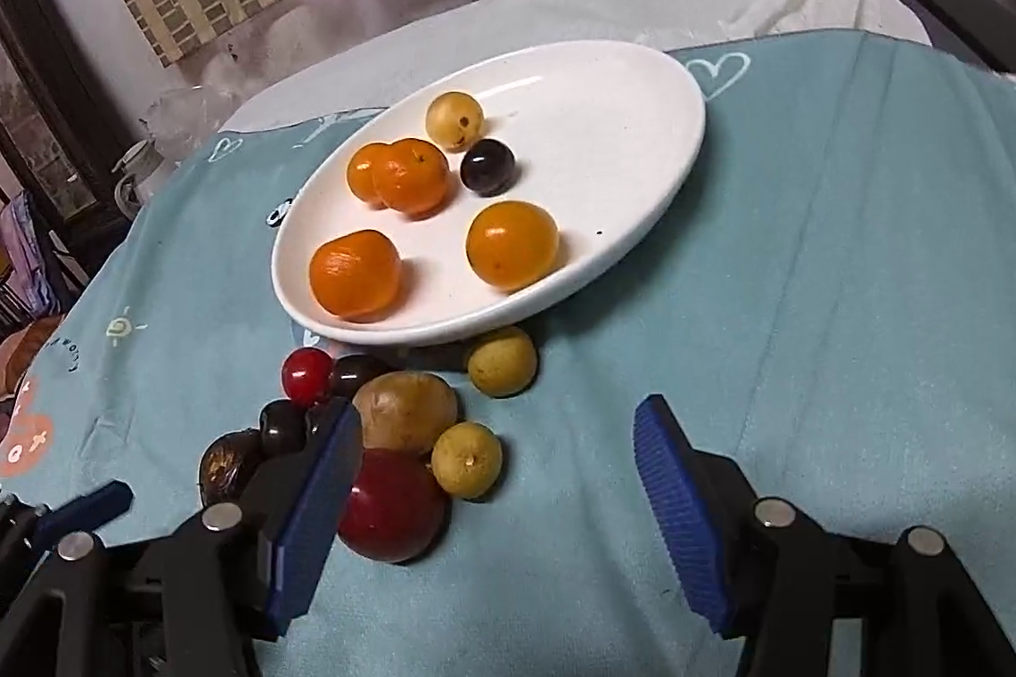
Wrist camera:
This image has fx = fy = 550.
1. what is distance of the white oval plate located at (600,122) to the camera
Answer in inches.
12.5 in.
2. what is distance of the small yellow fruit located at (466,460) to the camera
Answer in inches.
7.1 in.
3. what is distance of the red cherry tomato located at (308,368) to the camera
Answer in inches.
9.5 in.
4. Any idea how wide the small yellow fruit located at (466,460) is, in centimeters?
2.5 cm.
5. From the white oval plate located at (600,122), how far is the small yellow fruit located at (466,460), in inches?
8.6 in.
